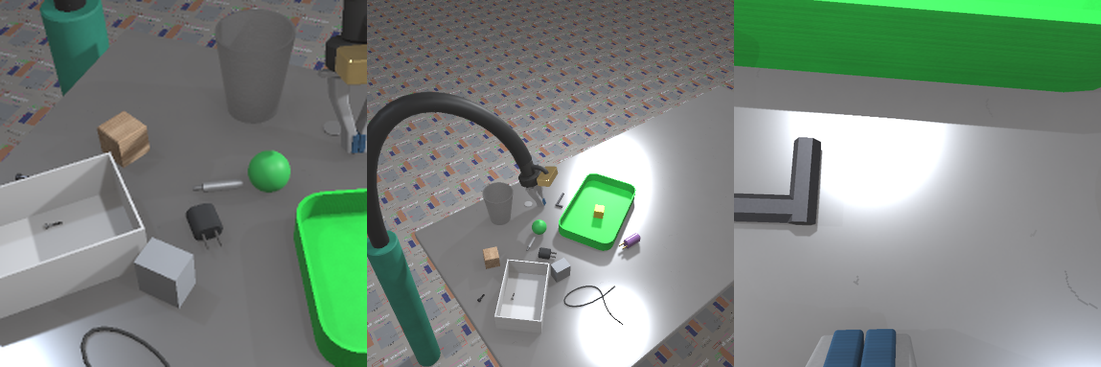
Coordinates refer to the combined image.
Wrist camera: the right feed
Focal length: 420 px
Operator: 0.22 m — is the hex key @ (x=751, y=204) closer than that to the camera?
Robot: Yes.
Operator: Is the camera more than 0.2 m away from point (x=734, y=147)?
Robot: No.
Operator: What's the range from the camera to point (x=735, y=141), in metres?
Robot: 0.118 m.
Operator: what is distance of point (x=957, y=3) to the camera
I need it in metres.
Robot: 0.096 m.
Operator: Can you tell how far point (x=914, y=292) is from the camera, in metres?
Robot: 0.113 m.
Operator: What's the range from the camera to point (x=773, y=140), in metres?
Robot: 0.119 m.
